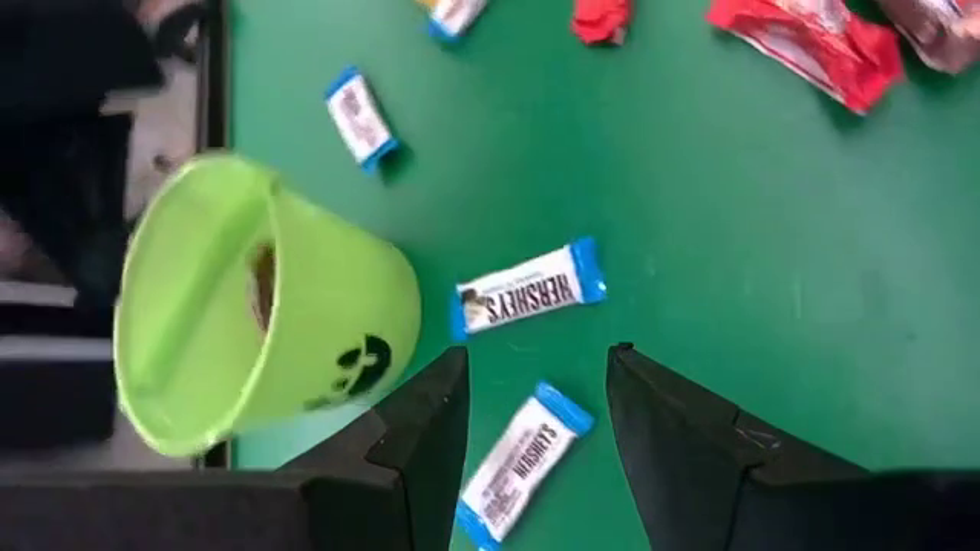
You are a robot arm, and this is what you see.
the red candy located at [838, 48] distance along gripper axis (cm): 12
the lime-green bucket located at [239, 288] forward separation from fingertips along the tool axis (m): 0.21
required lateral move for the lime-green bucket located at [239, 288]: left
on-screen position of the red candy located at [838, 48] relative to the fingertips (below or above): above
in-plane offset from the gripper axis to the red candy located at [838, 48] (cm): right: 13; up: 8
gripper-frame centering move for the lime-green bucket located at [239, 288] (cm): left: 18; down: 6
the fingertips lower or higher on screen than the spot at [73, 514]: higher
